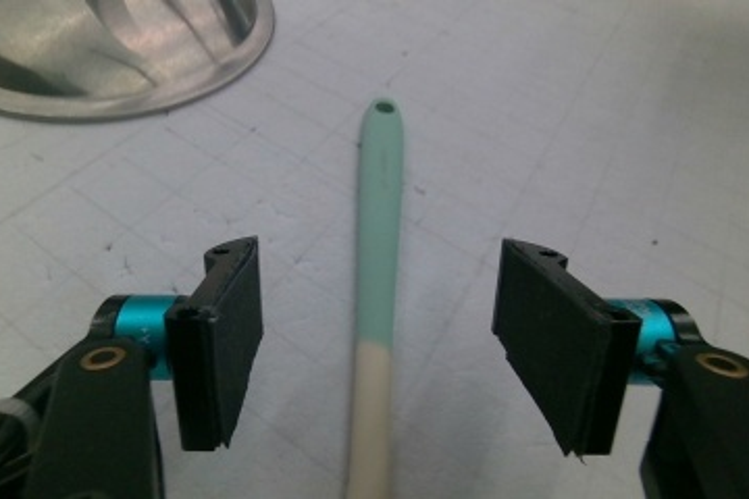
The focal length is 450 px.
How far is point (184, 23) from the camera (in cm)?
19.2
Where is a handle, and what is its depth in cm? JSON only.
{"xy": [379, 240], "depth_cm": 14.1}
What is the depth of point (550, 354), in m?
0.079
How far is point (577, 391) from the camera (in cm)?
7.0
